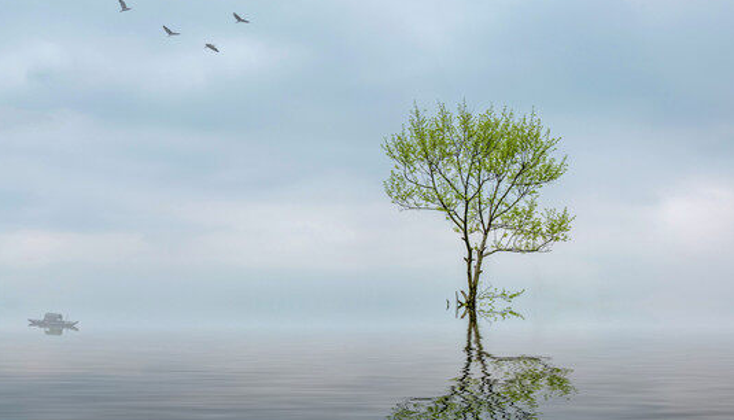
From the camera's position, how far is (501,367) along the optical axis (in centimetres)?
3192

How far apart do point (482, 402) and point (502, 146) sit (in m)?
42.6

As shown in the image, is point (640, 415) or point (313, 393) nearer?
point (640, 415)

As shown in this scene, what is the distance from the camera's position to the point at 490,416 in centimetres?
1665

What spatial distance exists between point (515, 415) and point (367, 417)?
10.1ft

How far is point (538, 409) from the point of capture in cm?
1817

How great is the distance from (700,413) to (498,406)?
4584 millimetres

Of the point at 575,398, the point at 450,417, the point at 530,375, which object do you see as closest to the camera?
the point at 450,417

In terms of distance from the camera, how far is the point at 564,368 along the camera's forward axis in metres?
33.3

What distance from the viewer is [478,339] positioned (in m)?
59.5

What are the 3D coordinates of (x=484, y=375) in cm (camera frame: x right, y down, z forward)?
(402, 563, 2796)

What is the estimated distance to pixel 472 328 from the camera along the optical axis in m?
65.5

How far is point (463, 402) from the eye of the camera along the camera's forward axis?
63.1 feet

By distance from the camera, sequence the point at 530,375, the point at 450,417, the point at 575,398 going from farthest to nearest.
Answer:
the point at 530,375 → the point at 575,398 → the point at 450,417

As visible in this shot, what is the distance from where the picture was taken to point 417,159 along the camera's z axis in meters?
61.3

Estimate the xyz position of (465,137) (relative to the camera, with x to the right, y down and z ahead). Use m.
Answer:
(7.38, -5.38, 61.36)

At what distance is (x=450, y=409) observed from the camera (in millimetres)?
17848

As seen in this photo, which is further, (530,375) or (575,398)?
(530,375)

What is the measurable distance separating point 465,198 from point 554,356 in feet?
59.7

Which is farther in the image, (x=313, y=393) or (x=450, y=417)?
(x=313, y=393)

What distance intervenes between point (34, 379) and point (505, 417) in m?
19.9

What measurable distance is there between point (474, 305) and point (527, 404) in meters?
42.8

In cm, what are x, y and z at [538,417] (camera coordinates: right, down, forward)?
(349, 423, 1674)
